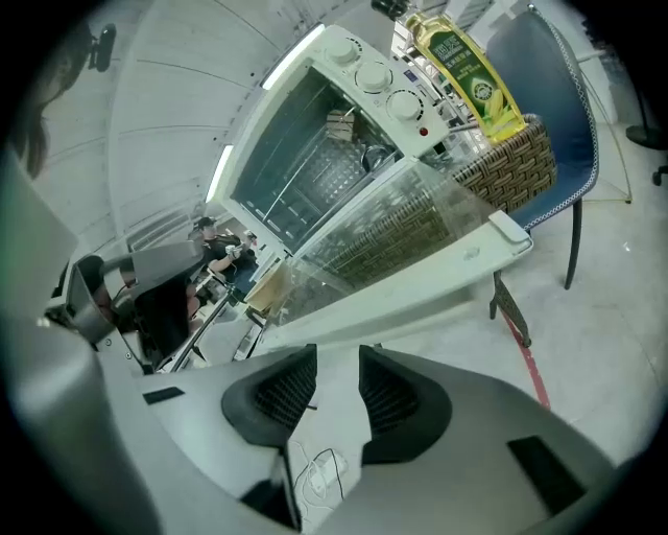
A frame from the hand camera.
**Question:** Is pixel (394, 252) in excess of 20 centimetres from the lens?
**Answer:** no

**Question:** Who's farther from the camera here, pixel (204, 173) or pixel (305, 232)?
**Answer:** pixel (204, 173)

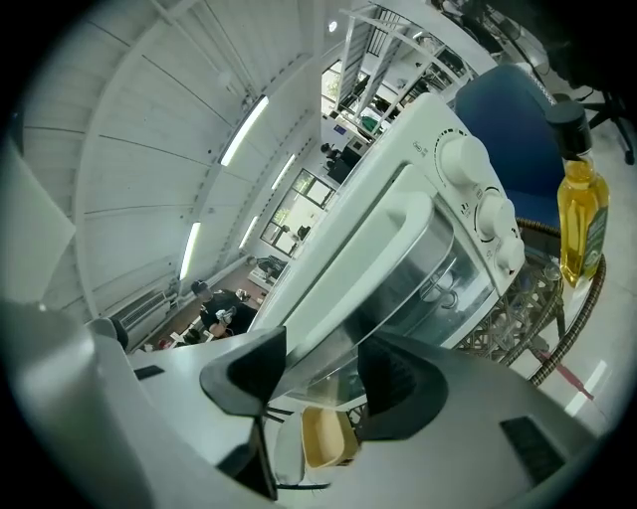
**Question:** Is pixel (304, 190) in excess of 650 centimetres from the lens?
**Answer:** no

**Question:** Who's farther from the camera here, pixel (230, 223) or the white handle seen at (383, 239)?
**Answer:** pixel (230, 223)

